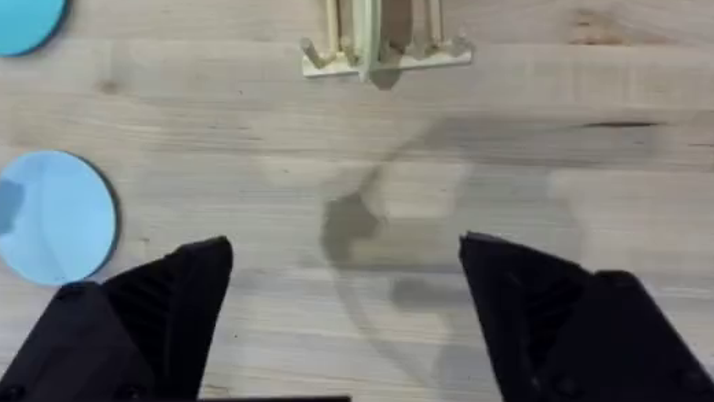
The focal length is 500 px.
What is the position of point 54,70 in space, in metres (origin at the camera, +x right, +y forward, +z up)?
(-0.255, 0.416, 0.110)

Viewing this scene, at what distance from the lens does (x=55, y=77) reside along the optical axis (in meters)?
0.417

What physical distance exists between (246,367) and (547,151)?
11.78 inches

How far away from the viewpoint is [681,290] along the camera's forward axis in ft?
1.266

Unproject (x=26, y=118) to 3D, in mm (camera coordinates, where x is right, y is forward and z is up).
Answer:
(-282, 421, 70)

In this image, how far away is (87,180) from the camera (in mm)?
415

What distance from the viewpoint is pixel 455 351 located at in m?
0.404

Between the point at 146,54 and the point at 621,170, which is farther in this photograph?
the point at 146,54

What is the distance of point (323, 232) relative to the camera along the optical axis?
1.333ft

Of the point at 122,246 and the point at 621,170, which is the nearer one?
the point at 621,170

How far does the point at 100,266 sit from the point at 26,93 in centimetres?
16.0

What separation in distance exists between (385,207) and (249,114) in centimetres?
13.3

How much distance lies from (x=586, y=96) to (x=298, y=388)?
0.325 m

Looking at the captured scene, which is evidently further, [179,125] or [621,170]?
[179,125]

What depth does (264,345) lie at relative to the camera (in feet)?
1.371

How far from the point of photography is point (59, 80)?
1.366 feet

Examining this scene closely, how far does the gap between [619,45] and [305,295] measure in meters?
0.307

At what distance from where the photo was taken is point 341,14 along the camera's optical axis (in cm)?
38.7

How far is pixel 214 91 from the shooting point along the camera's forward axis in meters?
0.406

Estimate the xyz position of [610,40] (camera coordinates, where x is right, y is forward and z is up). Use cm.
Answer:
(18.7, 37.8, 11.9)

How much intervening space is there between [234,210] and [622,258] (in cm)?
30.7
